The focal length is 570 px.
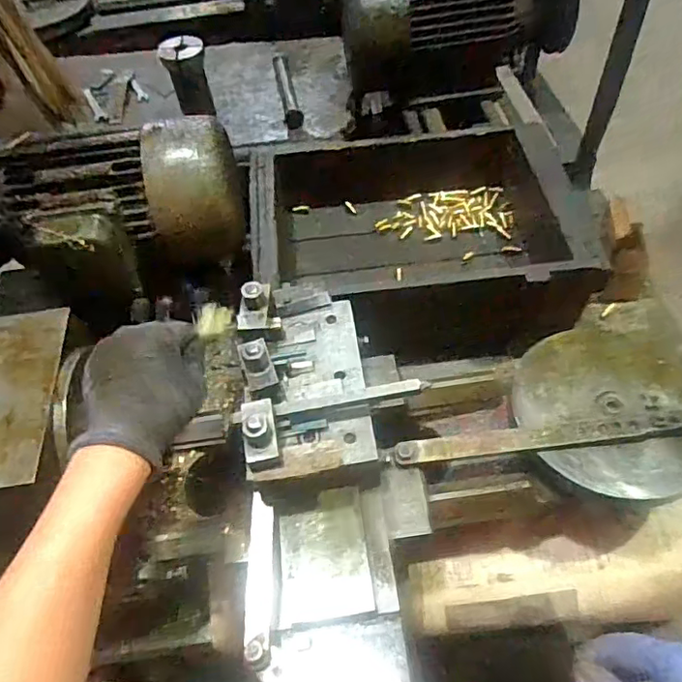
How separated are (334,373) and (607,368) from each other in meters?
0.279

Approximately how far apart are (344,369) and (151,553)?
244mm

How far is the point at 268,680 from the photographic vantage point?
1.333ft

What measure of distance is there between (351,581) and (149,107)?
2.754ft

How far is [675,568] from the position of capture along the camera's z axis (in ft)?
1.832

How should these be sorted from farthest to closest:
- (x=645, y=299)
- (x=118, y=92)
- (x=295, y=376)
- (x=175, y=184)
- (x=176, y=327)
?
(x=118, y=92), (x=645, y=299), (x=175, y=184), (x=295, y=376), (x=176, y=327)

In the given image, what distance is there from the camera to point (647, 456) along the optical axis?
0.505 meters

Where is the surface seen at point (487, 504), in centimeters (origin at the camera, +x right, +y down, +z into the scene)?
(15.3, 17.2, 58.9)

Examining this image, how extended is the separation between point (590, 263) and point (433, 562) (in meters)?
0.378

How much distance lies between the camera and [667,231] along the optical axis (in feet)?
6.376

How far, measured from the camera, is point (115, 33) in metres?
1.192

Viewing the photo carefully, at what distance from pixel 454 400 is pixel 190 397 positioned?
30.5cm

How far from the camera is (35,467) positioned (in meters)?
0.378

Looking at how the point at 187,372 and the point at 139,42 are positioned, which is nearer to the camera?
the point at 187,372

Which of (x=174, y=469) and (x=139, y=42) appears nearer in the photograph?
(x=174, y=469)

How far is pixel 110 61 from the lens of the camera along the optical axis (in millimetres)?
1115

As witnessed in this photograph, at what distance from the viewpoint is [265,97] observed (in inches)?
38.17

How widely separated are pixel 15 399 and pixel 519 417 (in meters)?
0.427

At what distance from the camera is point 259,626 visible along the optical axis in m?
0.430

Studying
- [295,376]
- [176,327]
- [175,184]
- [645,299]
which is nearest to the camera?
[176,327]

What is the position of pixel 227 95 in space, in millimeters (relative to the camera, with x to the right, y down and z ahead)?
(-192, -416, 988)

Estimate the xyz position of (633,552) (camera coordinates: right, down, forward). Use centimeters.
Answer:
(29.7, 21.5, 56.8)

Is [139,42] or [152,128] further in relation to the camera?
[139,42]
